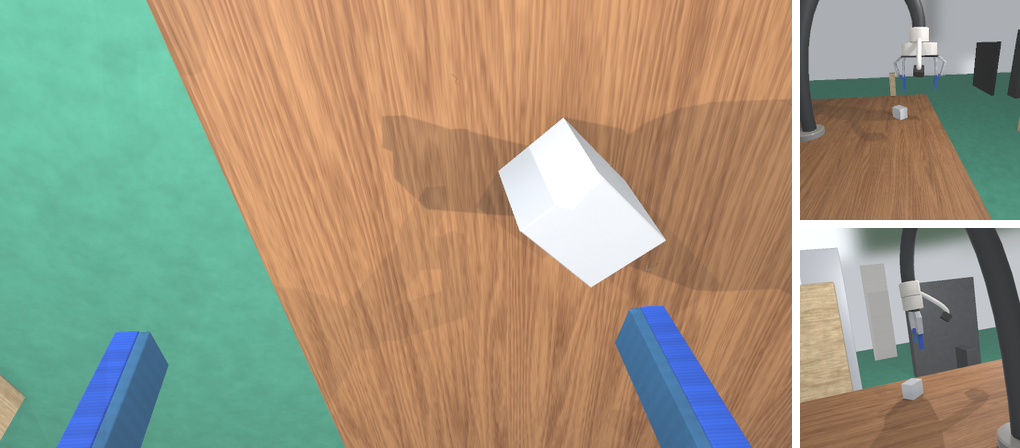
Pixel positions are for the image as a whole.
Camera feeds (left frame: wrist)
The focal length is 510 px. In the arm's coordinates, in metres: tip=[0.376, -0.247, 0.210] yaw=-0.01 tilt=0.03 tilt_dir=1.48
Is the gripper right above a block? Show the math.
Block: pixel (577, 205)
Spot straight below the gripper: (380, 88)
Gap right in the image ≈ 0.073 m
Gap up in the image ≈ -0.031 m
Image right, in the arm's axes = (cos(yaw), sin(yaw)) = (cos(-0.01), sin(-0.01)) = (1.000, -0.010)
Image up, in the arm's axes = (-sin(yaw), cos(yaw)) = (0.010, 1.000)
Move = gap right × image right + gap up × image up = 0.073 × (1.000, -0.010) + (-0.031) × (0.010, 1.000) = (0.073, -0.032) m
New position = tip + move = (0.376, -0.247) + (0.073, -0.032) = (0.449, -0.279) m
Distance to move = √(0.073² + (-0.032)²) = 0.080 m
Lined up (within 0.02 m)? 0.080 ≥ 0.02, so no
